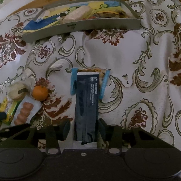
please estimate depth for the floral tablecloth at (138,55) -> 0.222 meters
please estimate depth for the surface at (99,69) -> 0.233 meters
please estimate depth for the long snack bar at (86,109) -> 0.166 meters
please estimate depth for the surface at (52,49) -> 0.261 meters
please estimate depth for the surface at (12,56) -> 0.265 meters
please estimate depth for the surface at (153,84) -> 0.154 meters
